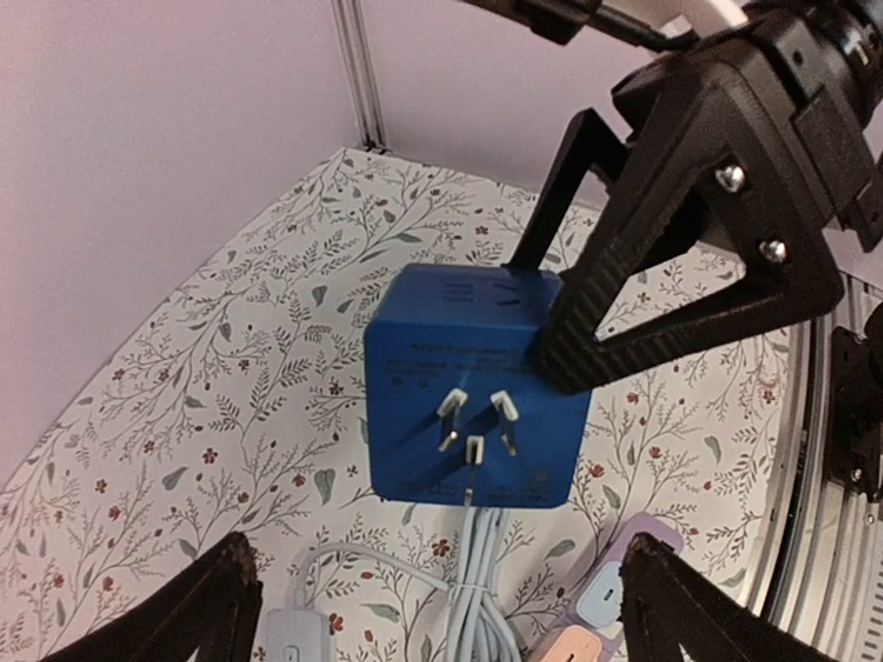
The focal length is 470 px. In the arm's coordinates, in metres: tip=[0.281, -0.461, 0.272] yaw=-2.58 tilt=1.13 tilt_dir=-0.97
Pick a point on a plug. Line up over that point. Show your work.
Plug: pixel (467, 428)
Where the gripper would land: (466, 624)
Error right in the picture ~ 0.007 m
Error up in the picture ~ 0.039 m
Picture right, in the arm's axes = (cos(yaw), sin(yaw)) = (cos(-2.58), sin(-2.58)) = (-0.846, -0.533)
Picture up, in the arm's axes = (-sin(yaw), cos(yaw)) = (0.533, -0.846)
Move = error right * picture right + error up * picture up = 0.007 * (-0.846, -0.533) + 0.039 * (0.533, -0.846) = (0.015, -0.037) m
New position = tip + move = (0.281, -0.461) + (0.015, -0.037) = (0.296, -0.498) m
Distance to move = sqrt(0.015**2 + (-0.037)**2) = 0.040 m
Lined up before the move (within 0.02 m)? 0.040 >= 0.02, so no
